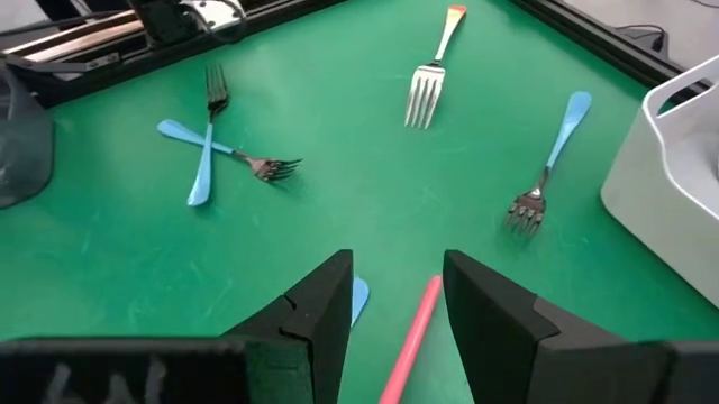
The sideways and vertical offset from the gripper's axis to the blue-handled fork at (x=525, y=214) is 4.1 inches right and 1.7 inches down.
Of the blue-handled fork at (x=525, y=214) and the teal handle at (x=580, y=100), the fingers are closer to the blue-handled fork.
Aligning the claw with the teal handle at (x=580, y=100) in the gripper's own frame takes 7.1 inches right and 1.1 inches up.
